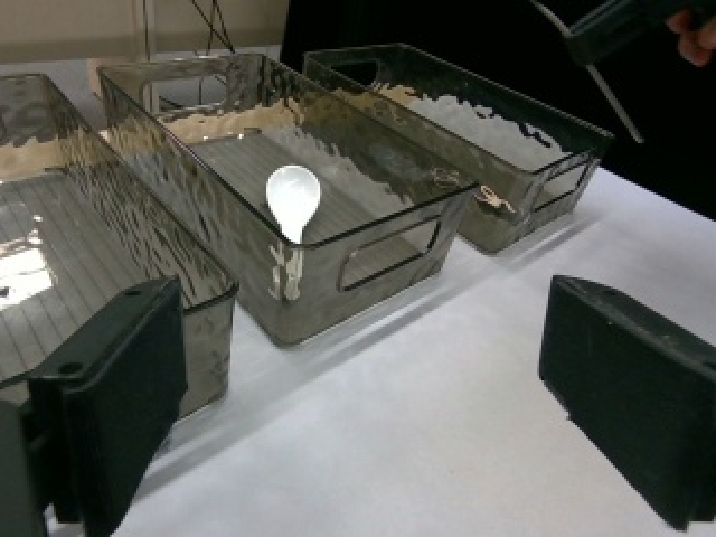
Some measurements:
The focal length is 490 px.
Q: Let me know whether pixel <611, 385> is farther from the camera than 20cm.
A: No.
Q: Can you tell how far pixel <12, 218> is from the camera? I need it in cm. Tell me briefly.
A: The camera sees pixel <12, 218> at a depth of 31.7cm.
Q: Pixel <350, 142> is how far from the camera? I need it in cm. Tell me briefly.
A: Measured from the camera, pixel <350, 142> is 39.9cm away.
Q: Pick the nearer of pixel <591, 137> and pixel <690, 186>. Answer in a sentence.
A: In the depth comparison of pixel <591, 137> and pixel <690, 186>, the closer one is pixel <591, 137>.
Q: So how far away from us is pixel <464, 162> in this picture? I need it in cm. Answer in a sentence.
A: Relative to the camera, pixel <464, 162> sits at a depth of 37.9cm.
Q: How far does the camera sit from pixel <260, 370>? I need it in cm. Answer in a sentence.
A: The distance between the camera and pixel <260, 370> comes out to 26.7cm.
Q: Measure pixel <611, 385> to pixel <591, 137>, straight line. I need it in cm. Tell me briefly.
A: Pixel <611, 385> and pixel <591, 137> are 43.4cm apart.
